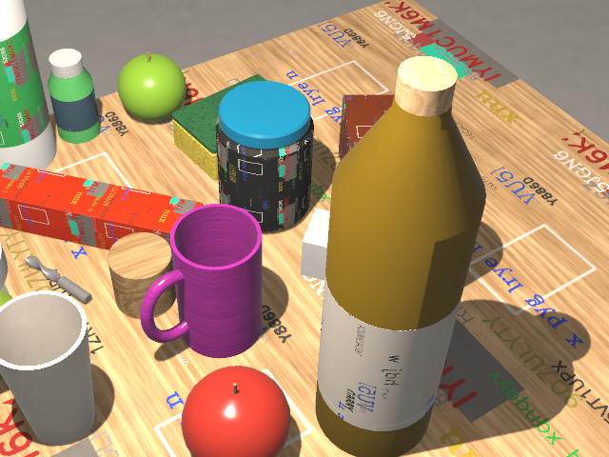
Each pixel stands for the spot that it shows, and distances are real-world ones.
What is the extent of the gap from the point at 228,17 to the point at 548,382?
6.730 ft

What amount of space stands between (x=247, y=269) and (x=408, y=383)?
0.477ft

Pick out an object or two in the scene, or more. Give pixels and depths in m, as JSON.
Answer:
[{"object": "cup", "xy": [56, 382], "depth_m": 0.563}, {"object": "box", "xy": [83, 208], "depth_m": 0.742}]

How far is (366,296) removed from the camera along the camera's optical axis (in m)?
0.504

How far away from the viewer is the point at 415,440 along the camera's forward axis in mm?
630

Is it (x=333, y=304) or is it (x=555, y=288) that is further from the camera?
(x=555, y=288)

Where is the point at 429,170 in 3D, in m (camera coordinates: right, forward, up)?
(0.065, 0.450, 0.030)

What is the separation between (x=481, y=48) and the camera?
248.0 cm

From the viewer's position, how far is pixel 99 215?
73.7cm

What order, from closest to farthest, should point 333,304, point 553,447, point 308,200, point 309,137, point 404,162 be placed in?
point 404,162 → point 333,304 → point 553,447 → point 309,137 → point 308,200

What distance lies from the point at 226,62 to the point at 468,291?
1.313 feet

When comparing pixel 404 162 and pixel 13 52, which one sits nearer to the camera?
pixel 404 162

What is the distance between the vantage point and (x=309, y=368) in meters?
0.683

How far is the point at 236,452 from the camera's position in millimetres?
572

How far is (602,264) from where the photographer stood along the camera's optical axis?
77.2 centimetres

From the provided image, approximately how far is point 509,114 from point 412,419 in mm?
431

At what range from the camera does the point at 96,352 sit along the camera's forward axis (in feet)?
2.253

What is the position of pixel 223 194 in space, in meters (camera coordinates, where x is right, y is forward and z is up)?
(-0.073, 0.774, 0.030)
